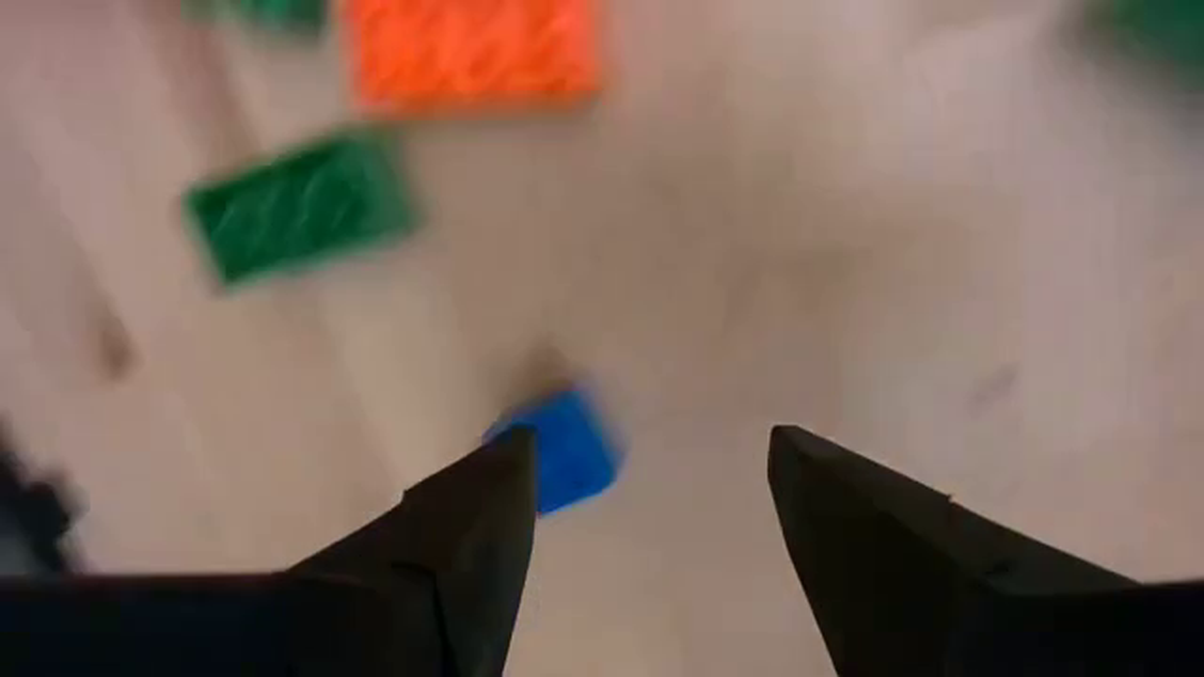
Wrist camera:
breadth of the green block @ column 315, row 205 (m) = 0.03
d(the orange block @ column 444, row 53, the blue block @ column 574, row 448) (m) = 0.11
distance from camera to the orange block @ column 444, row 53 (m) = 0.15
